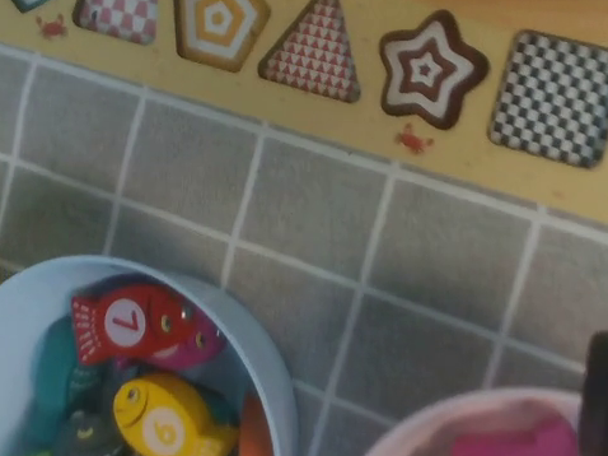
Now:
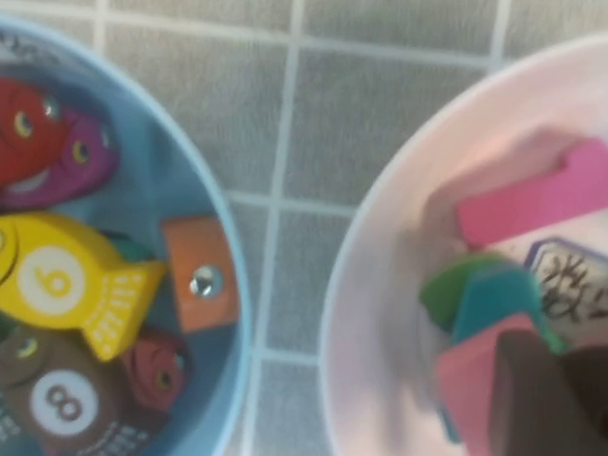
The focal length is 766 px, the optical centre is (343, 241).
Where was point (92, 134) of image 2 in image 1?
[209, 331]
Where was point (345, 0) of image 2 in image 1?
[401, 269]
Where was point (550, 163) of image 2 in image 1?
[531, 422]
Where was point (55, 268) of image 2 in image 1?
[167, 424]
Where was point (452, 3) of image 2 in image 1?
[477, 289]
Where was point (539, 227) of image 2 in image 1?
out of view
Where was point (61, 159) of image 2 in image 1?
[186, 345]
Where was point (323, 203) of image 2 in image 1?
[361, 406]
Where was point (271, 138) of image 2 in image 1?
[333, 351]
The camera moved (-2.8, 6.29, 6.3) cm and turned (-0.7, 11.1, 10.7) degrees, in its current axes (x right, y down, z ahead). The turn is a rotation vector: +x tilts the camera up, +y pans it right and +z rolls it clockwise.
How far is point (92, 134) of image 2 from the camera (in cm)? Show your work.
In image 1: (209, 331)
Lens distortion: small
Corrected for the turn = (209, 331) rotated by (0.7, -11.1, -10.7) degrees = (70, 365)
Shift in y = 365 - 134 = 231 px
Pixels from centre = 365 - 241 = 124 px
Depth = (focal length × move down - pixels from centre × move ahead) / shift = (766 × 6.29 - 124 × 6.3) / 231 = (4818.14 - 781.2) / 231 = 4036.94 / 231 = 17.5 cm
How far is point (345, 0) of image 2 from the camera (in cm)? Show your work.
In image 1: (401, 269)
Lens distortion: small
Corrected for the turn = (401, 269) rotated by (0.7, -11.1, -10.7) degrees = (256, 262)
Shift in y = 262 - 0 = 262 px
Pixels from centre = 262 - 241 = 21 px
Depth = (focal length × move down - pixels from centre × move ahead) / shift = (766 × 6.29 - 21 × 6.3) / 262 = (4818.14 - 132.3) / 262 = 4685.84 / 262 = 17.9 cm
